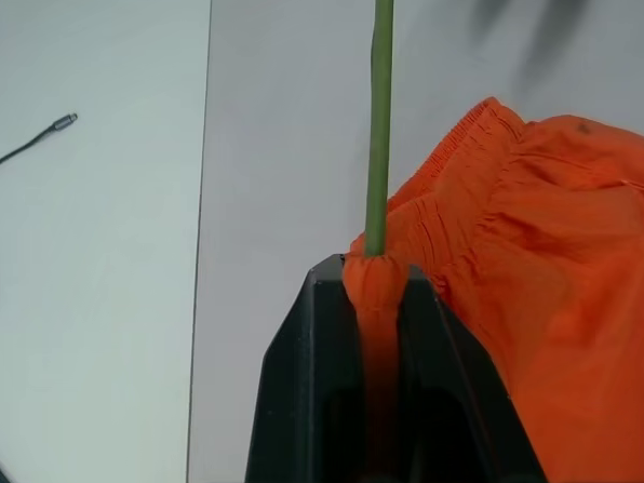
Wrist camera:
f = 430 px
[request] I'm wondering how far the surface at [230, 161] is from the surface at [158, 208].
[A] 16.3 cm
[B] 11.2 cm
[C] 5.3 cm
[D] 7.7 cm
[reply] [D]
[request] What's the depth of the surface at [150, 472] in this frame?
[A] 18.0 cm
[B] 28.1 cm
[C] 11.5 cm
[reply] [B]
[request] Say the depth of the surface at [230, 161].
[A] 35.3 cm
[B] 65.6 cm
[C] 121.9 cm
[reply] [A]
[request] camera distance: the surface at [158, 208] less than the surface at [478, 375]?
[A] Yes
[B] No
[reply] [B]
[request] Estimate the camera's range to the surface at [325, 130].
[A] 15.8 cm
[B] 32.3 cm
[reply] [B]
